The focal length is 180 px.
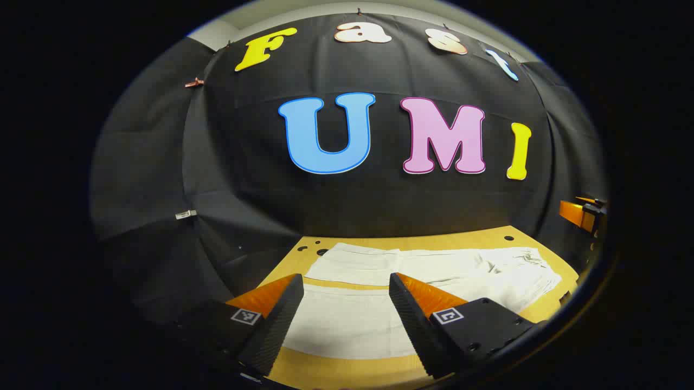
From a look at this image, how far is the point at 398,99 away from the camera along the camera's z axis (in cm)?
42.7

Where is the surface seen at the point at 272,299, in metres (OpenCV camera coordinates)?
(-0.052, 0.082, 0.095)

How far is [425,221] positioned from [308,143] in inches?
20.61

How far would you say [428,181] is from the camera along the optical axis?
52.8cm

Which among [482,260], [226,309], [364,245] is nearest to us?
[226,309]

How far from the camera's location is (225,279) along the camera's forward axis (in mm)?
560

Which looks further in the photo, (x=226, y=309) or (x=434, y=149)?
(x=434, y=149)

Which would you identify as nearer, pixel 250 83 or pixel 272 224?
pixel 250 83

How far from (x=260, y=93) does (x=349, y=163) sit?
1.446 feet

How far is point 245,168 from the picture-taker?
0.583 m

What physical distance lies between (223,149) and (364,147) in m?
0.561

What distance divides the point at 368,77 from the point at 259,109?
1.255ft

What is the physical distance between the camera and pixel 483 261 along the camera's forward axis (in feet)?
1.361

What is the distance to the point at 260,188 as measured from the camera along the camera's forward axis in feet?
2.026

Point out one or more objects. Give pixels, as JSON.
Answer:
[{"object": "worktop", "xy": [336, 374]}]

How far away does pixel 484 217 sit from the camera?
55.2 cm

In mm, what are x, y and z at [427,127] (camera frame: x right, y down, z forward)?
(249, -243, 447)

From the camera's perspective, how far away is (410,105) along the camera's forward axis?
0.426 metres
